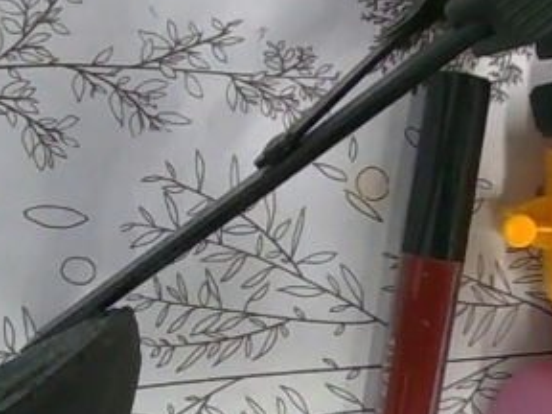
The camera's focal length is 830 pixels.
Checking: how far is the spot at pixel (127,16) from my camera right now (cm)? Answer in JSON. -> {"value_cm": 16.3}
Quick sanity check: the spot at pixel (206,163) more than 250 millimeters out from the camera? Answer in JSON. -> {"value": false}
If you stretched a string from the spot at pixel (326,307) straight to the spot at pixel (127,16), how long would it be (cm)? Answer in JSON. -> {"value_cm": 7.1}
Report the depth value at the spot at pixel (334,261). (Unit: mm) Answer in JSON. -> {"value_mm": 174}
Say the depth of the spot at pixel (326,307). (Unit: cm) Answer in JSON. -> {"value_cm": 17.4}
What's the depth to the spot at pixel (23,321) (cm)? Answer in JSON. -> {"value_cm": 16.3}
